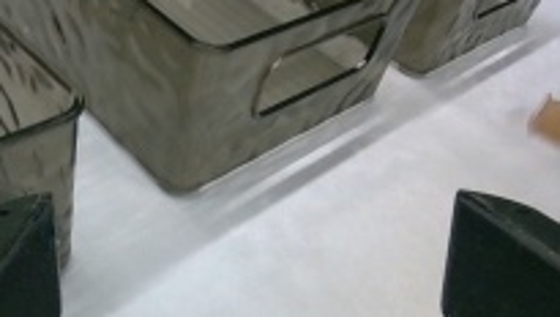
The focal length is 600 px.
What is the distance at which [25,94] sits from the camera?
18.9 centimetres

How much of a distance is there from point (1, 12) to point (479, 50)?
0.299m

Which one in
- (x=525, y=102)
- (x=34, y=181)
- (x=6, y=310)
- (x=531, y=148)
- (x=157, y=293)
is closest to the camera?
(x=6, y=310)

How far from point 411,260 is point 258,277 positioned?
0.070m

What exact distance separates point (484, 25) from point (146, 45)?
25.1 cm

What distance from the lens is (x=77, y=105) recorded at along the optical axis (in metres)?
0.163

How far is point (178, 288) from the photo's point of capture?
21.9 centimetres

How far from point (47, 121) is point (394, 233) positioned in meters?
0.167

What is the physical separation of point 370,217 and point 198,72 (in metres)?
0.112

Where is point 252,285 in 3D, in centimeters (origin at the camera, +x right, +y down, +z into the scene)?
(-1.1, 5.0, 22.9)

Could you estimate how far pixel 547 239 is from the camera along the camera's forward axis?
8.7 cm

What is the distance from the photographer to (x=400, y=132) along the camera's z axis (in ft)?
1.071

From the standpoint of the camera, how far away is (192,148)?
0.233 metres

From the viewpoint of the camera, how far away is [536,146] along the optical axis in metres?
0.349

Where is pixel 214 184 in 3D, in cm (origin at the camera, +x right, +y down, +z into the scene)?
(-3.0, 1.2, 26.3)

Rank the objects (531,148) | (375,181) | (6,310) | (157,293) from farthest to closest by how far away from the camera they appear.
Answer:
(531,148) → (375,181) → (157,293) → (6,310)

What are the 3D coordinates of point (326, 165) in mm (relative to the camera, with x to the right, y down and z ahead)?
(21, 4, 292)

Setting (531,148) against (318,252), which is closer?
(318,252)

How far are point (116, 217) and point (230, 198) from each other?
0.169 feet

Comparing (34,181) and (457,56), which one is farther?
(457,56)

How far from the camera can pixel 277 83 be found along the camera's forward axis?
0.326m

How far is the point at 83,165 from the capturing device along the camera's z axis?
25.0 centimetres

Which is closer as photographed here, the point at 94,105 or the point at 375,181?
the point at 94,105
